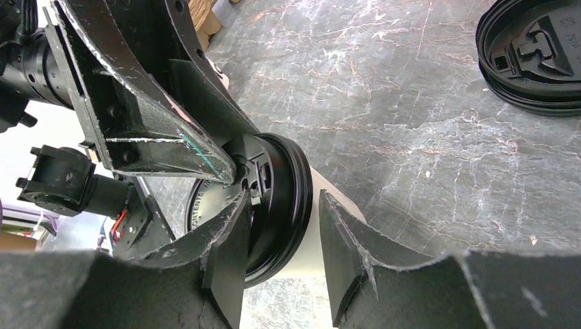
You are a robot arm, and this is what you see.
- Work out how far the spot at (x=161, y=236) is from the camera's viewpoint. Answer in centimetres.
- Depth: 41.6 cm.
- So how far away from us is the spot at (x=429, y=35) in this picture? Answer in centimetres.
- It's roughly 26.2 cm from the lens.
- how much deeper in the frame is the spot at (x=108, y=221) than the spot at (x=214, y=164)
Answer in centimetres.
- About 37.4 cm further away.
- Give the 3D distance separating the spot at (x=214, y=164) and the spot at (x=108, y=221). Answer in centimetres.
- Looks like 48.6 cm.
- I'm trying to figure out how much farther back the spot at (x=196, y=245) is than the spot at (x=451, y=291). Any idea? Answer in centimetres.
- Approximately 4.7 cm.
